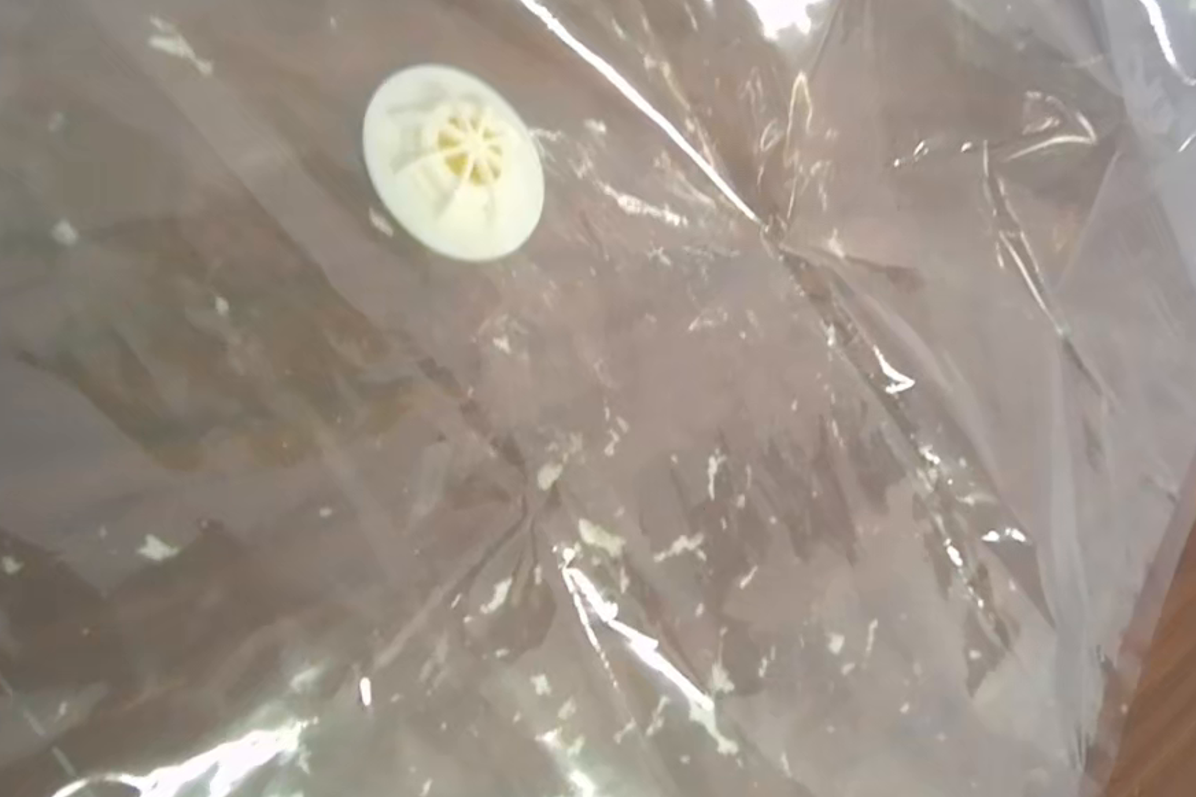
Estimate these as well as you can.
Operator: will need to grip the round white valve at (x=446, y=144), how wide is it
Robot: 5.4 centimeters
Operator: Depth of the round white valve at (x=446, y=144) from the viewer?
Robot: 25.1 centimeters
